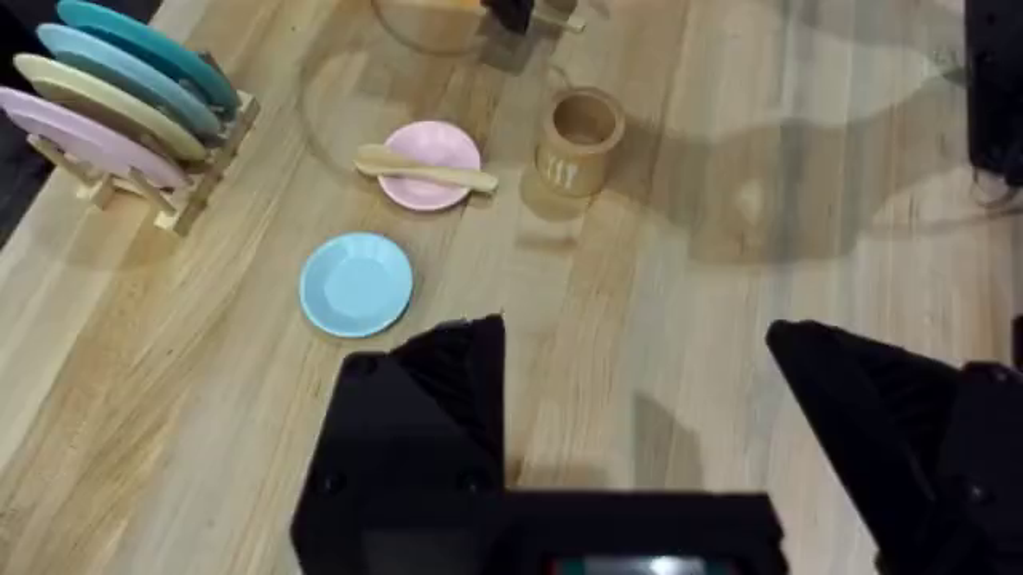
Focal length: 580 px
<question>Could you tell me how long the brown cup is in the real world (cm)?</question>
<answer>Roughly 7.7 cm</answer>
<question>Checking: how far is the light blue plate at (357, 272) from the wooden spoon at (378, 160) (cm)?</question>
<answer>Roughly 8.8 cm</answer>
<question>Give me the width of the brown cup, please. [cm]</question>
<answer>Roughly 5.0 cm</answer>
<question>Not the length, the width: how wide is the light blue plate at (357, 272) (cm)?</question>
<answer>Roughly 7.8 cm</answer>
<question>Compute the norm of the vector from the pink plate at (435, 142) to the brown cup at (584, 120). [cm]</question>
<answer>Roughly 11.6 cm</answer>
